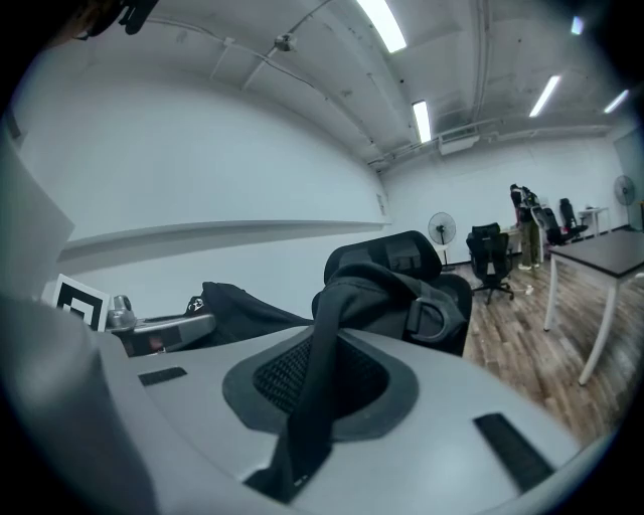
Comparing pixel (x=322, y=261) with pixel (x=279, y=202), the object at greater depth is pixel (x=322, y=261).
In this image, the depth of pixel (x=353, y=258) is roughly 0.50 metres.
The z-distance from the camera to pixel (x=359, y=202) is 2.40 metres.
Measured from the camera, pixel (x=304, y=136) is 1.64 metres away.
